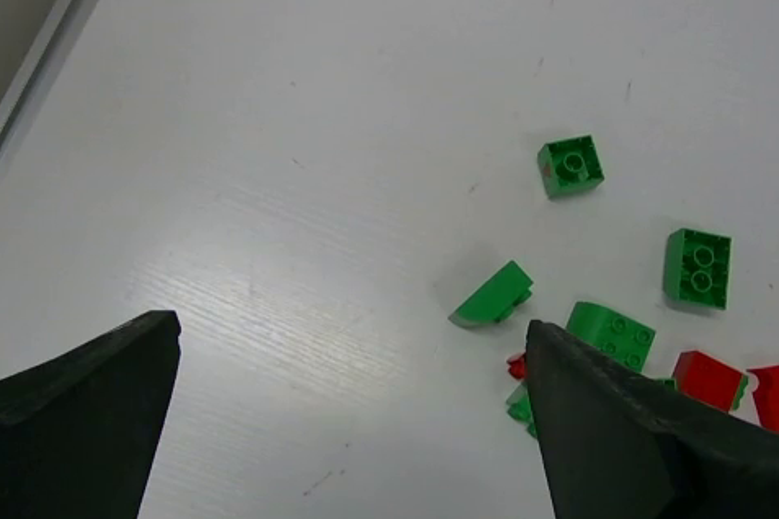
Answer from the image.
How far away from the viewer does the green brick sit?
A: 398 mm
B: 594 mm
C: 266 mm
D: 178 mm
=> A
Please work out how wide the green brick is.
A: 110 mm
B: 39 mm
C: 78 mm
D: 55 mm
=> B
